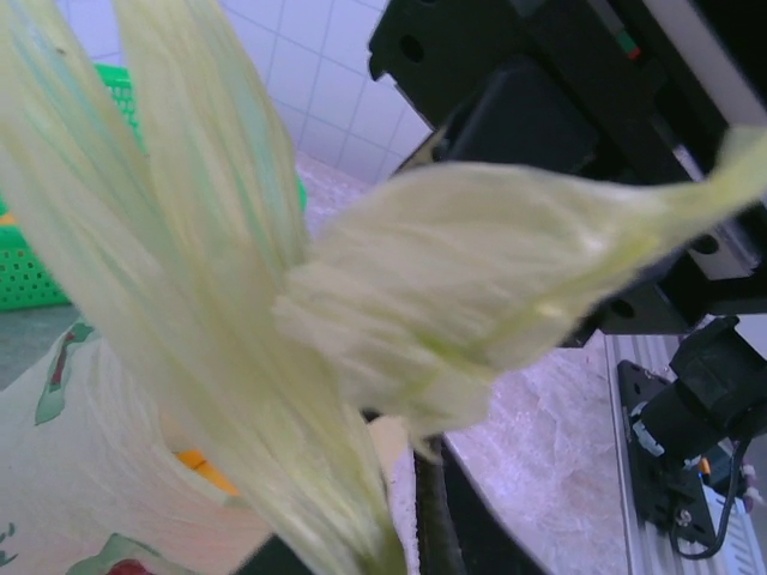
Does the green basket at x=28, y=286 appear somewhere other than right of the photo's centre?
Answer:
yes
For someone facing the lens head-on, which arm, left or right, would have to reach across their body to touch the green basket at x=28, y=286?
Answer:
left
